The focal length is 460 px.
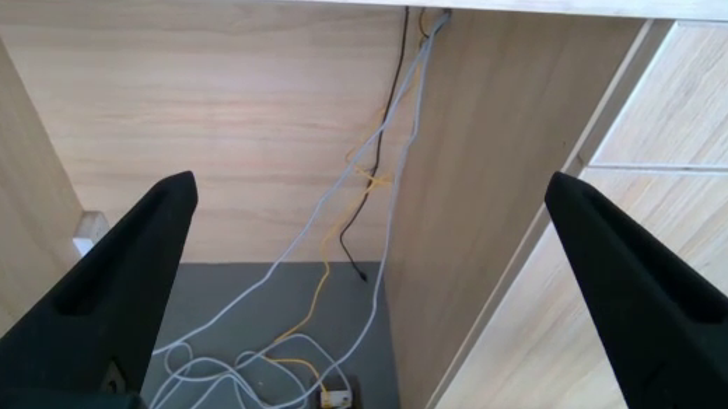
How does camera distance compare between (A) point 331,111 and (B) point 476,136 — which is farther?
(A) point 331,111

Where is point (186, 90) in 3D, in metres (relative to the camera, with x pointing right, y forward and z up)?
(-0.331, 0.867, 0.213)

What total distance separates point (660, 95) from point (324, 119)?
665 millimetres

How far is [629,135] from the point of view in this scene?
0.371m

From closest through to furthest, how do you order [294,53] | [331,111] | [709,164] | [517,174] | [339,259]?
[709,164] < [517,174] < [294,53] < [331,111] < [339,259]

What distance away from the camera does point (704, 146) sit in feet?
1.274

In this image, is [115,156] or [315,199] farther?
[315,199]

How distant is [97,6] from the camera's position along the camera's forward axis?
0.749 meters

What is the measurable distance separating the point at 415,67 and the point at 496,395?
57.2cm

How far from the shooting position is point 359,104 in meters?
0.917

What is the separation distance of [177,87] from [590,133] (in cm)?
72.7

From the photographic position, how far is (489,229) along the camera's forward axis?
1.920 ft

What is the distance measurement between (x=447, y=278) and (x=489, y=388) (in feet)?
0.628

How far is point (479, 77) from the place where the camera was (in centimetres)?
62.4

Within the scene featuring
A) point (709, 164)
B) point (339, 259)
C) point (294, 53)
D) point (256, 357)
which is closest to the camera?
point (709, 164)

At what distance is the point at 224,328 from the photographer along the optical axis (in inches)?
44.65

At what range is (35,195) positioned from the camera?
0.867 metres

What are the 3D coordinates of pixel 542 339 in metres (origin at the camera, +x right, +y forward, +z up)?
(0.238, 0.635, -0.181)

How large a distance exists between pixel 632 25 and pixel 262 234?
97.0cm

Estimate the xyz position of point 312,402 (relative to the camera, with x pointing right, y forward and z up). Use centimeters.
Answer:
(-11.3, 104.8, -44.7)

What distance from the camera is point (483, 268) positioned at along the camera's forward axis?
0.599 m

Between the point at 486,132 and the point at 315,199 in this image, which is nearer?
the point at 486,132

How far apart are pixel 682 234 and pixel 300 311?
34.53 inches
